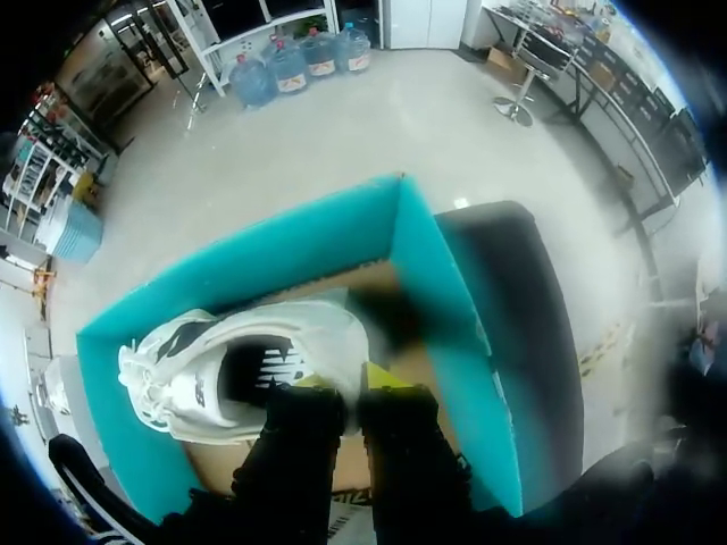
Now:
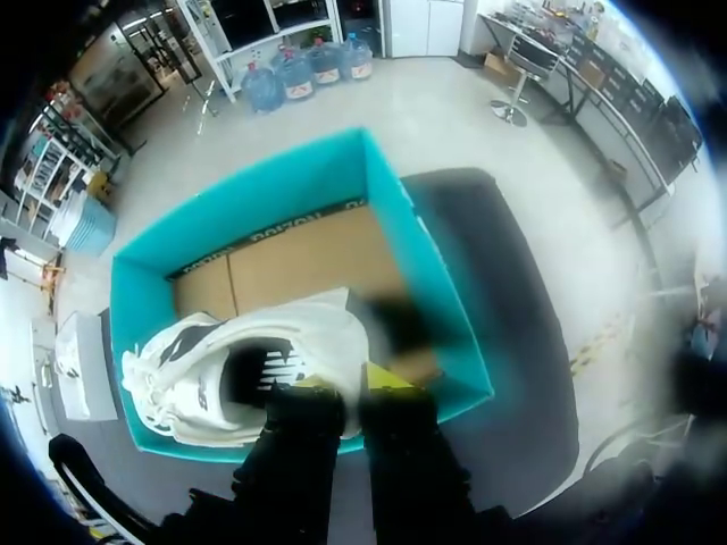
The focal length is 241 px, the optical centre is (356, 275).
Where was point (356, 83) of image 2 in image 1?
[352, 76]
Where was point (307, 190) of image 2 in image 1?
[308, 258]
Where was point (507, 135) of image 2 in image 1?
[512, 136]
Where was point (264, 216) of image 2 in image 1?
[249, 287]
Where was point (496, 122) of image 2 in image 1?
[501, 120]
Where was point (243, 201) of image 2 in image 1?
[218, 280]
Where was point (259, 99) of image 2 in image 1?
[249, 93]
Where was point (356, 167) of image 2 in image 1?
[380, 227]
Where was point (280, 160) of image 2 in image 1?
[264, 233]
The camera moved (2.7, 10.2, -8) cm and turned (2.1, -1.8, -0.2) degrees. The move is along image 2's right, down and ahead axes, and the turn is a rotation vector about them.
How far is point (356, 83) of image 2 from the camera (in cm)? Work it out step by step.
In image 1: (352, 76)
Lens distortion: too large to triangulate
Estimated depth ≈ 159.8 cm
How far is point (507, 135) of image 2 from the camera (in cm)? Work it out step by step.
In image 1: (512, 136)
Lens distortion: too large to triangulate
Estimated depth ≈ 133.5 cm
